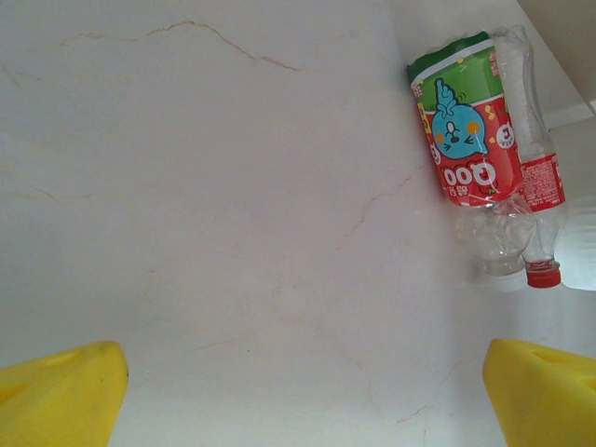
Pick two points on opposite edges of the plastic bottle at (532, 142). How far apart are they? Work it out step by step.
True span ≈ 23.8 cm
Edge pixels: (516, 26), (552, 286)
Span in pixels = √((552 − 516)² + (286 − 26)²) = 262 px
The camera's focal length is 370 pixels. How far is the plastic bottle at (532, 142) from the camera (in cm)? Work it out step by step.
Distance = focal length × true span ÷ span in pixels = 370 × 23.8 ÷ 262 = 33.6 cm
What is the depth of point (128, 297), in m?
0.162
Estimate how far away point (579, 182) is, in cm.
39.4
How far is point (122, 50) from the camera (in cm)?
16.8
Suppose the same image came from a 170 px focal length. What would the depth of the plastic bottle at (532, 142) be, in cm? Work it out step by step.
Distance = focal length × true span ÷ span in pixels = 170 × 23.8 ÷ 262 = 15.4 cm
